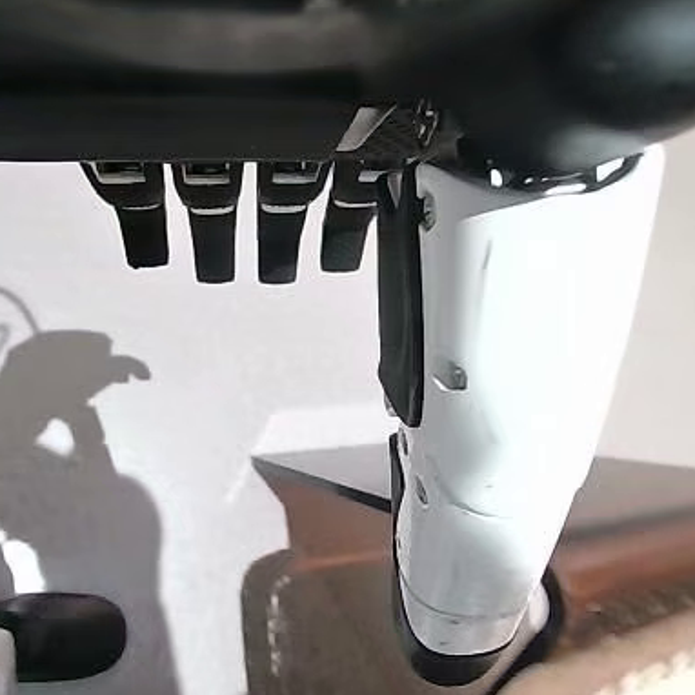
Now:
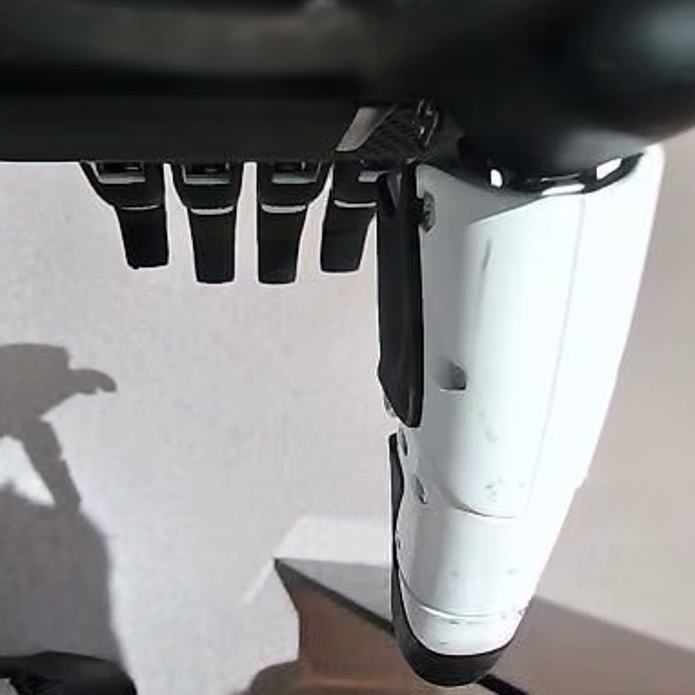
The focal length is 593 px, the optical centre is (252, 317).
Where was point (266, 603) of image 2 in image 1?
[249, 499]
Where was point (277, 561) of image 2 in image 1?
[255, 458]
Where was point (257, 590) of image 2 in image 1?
[238, 489]
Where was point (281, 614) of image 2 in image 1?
[265, 507]
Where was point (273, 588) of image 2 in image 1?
[254, 484]
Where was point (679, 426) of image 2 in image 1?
[665, 262]
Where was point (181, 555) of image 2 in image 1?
[154, 469]
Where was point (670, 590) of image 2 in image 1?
[669, 424]
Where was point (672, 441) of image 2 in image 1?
[659, 278]
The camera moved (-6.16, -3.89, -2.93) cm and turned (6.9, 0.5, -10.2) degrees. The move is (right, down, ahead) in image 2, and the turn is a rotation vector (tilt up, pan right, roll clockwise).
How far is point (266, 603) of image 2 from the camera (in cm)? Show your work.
Match in image 1: (249, 499)
Lens distortion: small
With the camera's turn undone = (249, 499) rotated by (-6.9, -0.5, 10.2) degrees = (203, 576)
Parallax in x = 203 − 266 = -63 px
Pixels from centre = 203 − 252 = -49 px
Depth = (focal length × move right − pixels from centre × move ahead) / parallax = (593 × (-6.16) − (-49) × (-2.93)) / (-63) = (-3652.88 − 143.57) / (-63) = -3796.45 / (-63) = 60.3 cm
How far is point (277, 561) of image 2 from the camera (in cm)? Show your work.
Match in image 1: (255, 458)
Lens distortion: small
With the camera's turn undone = (255, 458) rotated by (-6.9, -0.5, 10.2) degrees = (217, 533)
Parallax in x = 217 − 277 = -60 px
Pixels from centre = 217 − 252 = -35 px
Depth = (focal length × move right − pixels from centre × move ahead) / parallax = (593 × (-6.16) − (-35) × (-2.93)) / (-60) = (-3652.88 − 102.55) / (-60) = -3755.43 / (-60) = 62.6 cm
